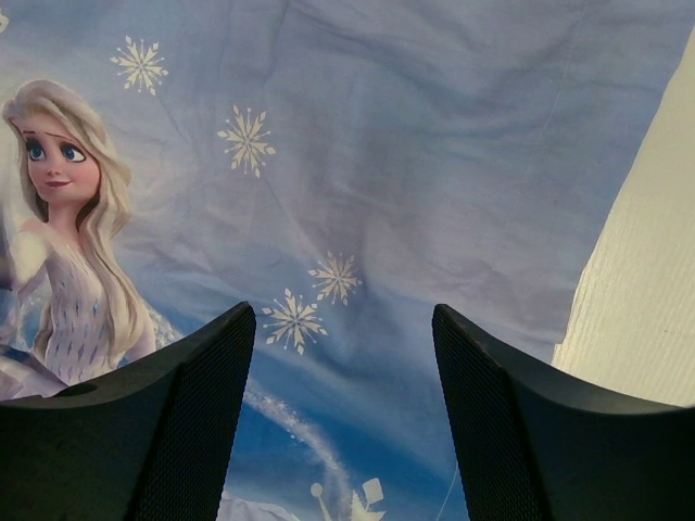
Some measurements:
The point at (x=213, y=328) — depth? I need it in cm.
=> 11.7 centimeters
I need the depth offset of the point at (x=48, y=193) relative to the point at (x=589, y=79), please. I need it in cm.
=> 8.6 centimeters
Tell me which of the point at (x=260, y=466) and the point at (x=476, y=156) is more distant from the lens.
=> the point at (x=260, y=466)
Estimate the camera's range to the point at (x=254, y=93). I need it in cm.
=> 25.0 centimeters
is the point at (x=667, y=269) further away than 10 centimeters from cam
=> yep
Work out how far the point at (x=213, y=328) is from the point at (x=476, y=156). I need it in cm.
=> 18.1 centimeters
